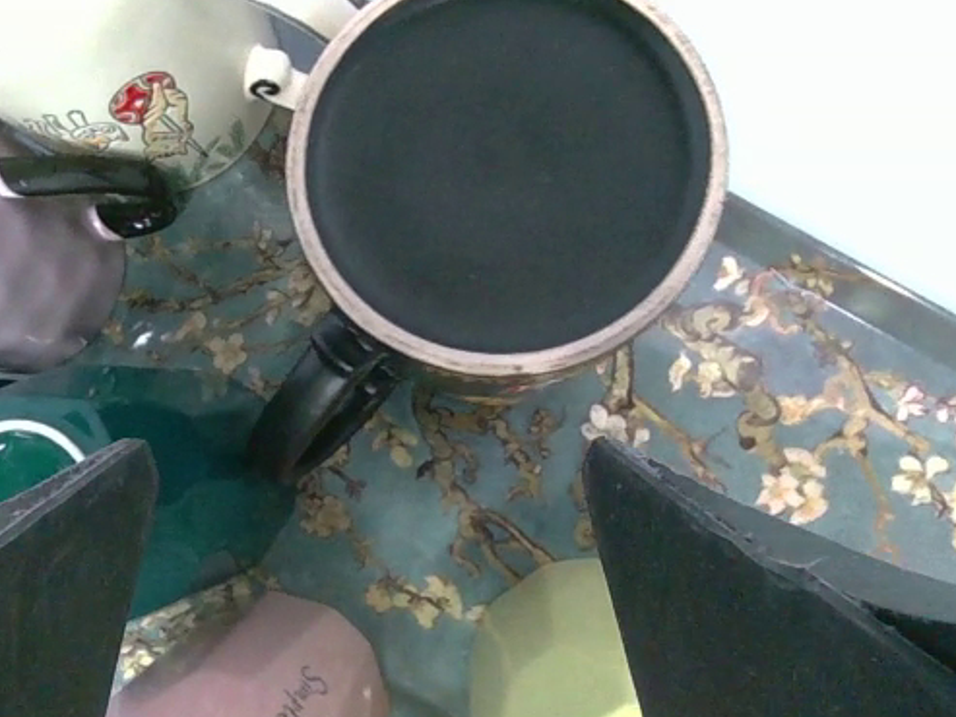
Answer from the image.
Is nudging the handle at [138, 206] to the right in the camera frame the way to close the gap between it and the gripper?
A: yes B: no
A
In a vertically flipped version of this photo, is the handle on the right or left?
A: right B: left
B
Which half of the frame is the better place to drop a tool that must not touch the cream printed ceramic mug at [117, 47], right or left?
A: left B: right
B
